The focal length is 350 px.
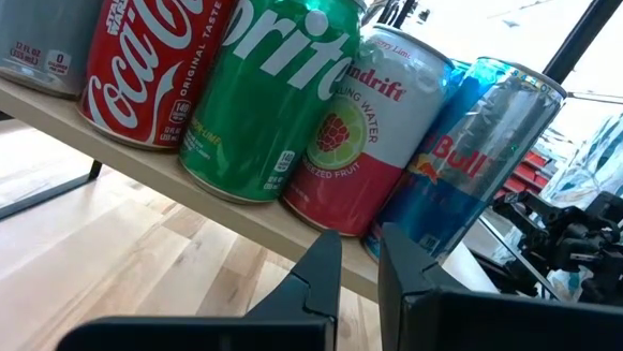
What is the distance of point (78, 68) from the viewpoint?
20.1 cm

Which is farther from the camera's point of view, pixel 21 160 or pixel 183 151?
pixel 21 160

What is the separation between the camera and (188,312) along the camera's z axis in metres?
0.303

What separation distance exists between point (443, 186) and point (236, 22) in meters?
0.142

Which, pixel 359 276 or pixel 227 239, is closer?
pixel 359 276

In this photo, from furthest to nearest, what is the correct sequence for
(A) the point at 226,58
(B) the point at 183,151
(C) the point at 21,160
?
(C) the point at 21,160 > (B) the point at 183,151 > (A) the point at 226,58

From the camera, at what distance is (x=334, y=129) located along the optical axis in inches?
8.00

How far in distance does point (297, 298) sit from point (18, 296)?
278 mm

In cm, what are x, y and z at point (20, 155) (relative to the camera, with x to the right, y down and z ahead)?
(-32.5, -2.3, 38.3)

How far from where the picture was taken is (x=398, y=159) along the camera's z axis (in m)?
0.205

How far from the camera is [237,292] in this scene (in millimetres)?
357

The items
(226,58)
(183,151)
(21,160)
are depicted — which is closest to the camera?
(226,58)

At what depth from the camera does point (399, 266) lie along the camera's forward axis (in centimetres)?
7.5

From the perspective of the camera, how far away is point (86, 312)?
0.840ft

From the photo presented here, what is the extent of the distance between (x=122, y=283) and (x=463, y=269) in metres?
0.295

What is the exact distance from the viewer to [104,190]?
40.1cm

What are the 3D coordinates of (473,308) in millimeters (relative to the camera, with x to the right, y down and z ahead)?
(18, 15, 39)

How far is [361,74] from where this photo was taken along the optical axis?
19.3 cm

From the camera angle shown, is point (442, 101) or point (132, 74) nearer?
point (132, 74)

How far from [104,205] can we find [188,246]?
0.332ft

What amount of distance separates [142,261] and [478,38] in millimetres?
5196

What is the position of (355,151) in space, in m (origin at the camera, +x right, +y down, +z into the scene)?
(0.025, -0.013, 0.200)

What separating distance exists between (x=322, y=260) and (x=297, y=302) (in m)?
0.020
